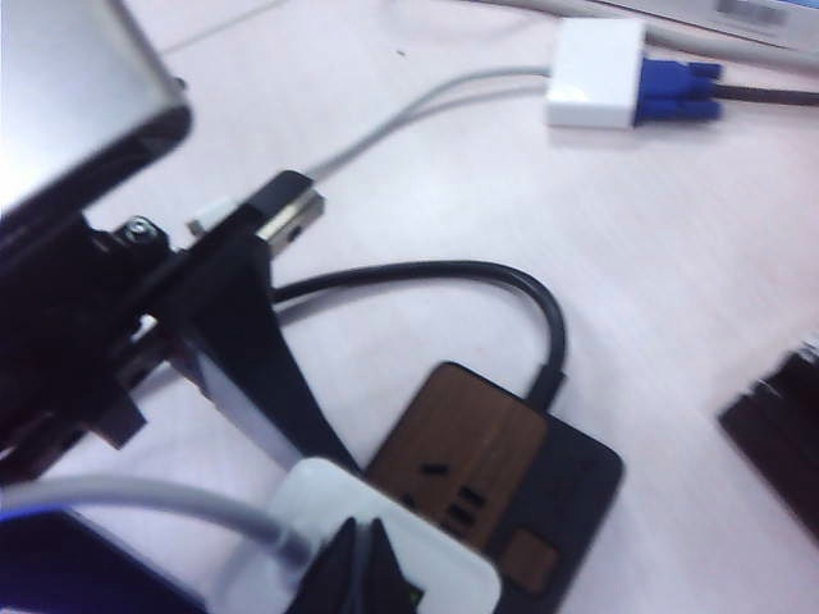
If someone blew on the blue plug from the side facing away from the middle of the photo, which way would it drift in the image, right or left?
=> left
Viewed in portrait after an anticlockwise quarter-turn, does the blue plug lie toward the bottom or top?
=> top
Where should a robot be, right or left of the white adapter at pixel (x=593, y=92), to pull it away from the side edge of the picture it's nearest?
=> left
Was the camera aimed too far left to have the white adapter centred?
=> yes
